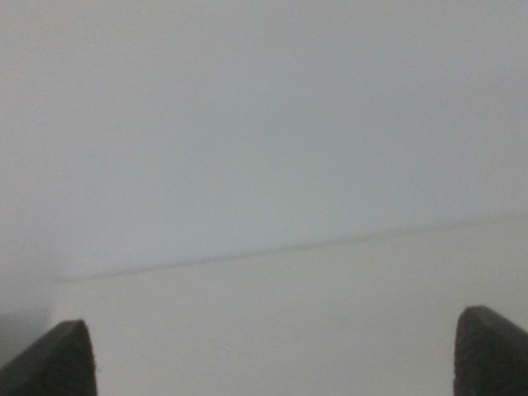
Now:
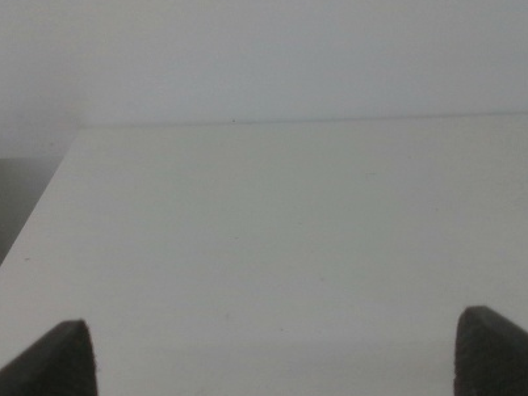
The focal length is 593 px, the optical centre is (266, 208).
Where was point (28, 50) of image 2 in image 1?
[5, 222]
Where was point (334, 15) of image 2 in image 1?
[294, 159]
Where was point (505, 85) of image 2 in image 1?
[460, 198]
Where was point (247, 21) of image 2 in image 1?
[213, 174]
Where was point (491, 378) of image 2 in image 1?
on the gripper
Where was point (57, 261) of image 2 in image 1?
out of view
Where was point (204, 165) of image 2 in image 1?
[188, 318]
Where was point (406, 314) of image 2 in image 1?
out of view
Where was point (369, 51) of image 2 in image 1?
[331, 185]
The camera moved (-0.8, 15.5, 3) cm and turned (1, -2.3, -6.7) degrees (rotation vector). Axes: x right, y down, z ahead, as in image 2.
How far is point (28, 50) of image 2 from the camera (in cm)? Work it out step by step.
In image 1: (5, 222)
Lens distortion: small
With the camera's turn undone = (5, 222) rotated by (-1, 2.3, 6.7) degrees = (32, 203)
Disparity in y = 203 − 50 = 153 px
Pixels from centre = 203 − 208 = -5 px
Depth = (focal length × move down − pixels from centre × move ahead) / disparity = (593 × 15.5 − (-5) × 3) / 153 = (9191.5 − (-15)) / 153 = 9206.5 / 153 = 60.2 cm
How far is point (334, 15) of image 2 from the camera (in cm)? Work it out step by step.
In image 1: (294, 159)
Lens distortion: small
With the camera's turn undone = (294, 159) rotated by (-1, 2.3, 6.7) degrees = (323, 174)
Disparity in y = 174 − 15 = 159 px
Pixels from centre = 174 − 208 = -34 px
Depth = (focal length × move down − pixels from centre × move ahead) / disparity = (593 × 15.5 − (-34) × 3) / 159 = (9191.5 − (-102)) / 159 = 9293.5 / 159 = 58.4 cm
